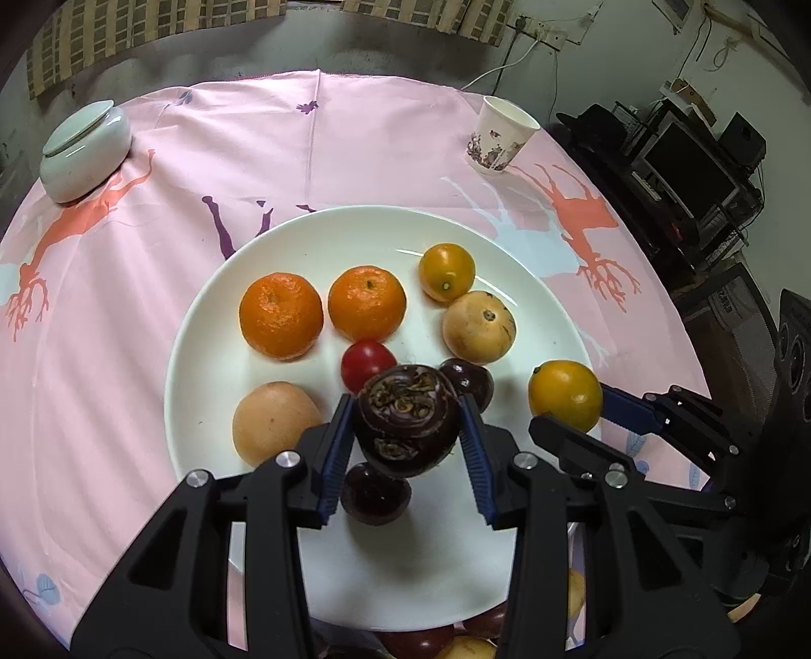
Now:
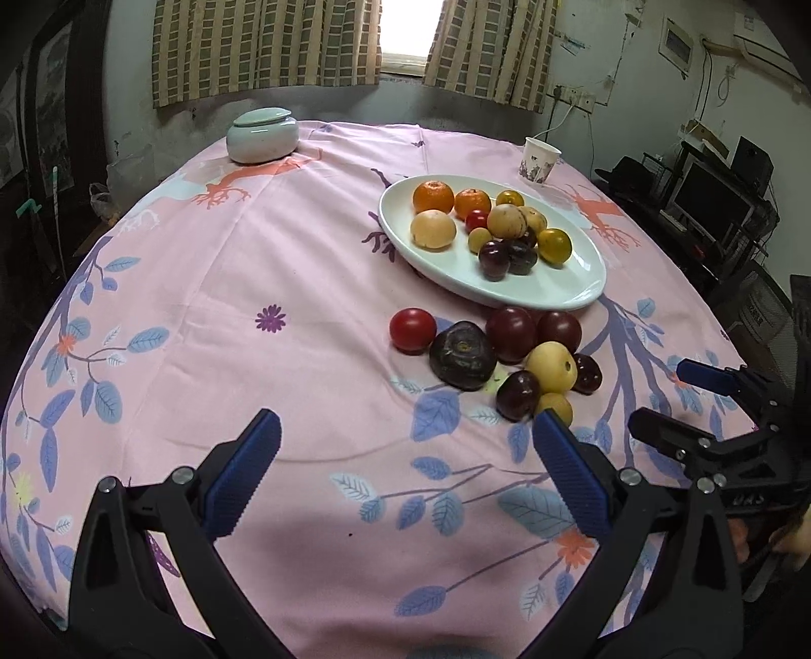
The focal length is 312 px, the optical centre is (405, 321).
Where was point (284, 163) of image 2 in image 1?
[99, 198]
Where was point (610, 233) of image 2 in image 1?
[602, 273]
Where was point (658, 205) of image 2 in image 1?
[626, 161]
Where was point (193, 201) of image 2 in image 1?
[7, 314]
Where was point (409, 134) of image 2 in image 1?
[301, 89]
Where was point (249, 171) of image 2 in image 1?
[63, 225]
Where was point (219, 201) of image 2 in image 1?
[23, 318]
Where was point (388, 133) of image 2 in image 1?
[269, 91]
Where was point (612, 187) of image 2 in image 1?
[575, 136]
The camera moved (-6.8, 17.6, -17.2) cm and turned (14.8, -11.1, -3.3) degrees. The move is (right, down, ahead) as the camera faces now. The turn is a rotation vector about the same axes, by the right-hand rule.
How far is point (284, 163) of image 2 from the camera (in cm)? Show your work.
Match in image 1: (99, 198)
Lens distortion: too large to triangulate
Estimated depth ~ 44.4 cm
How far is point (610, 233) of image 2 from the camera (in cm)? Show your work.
Match in image 1: (602, 273)
Lens distortion: too large to triangulate
Estimated depth ~ 41.9 cm
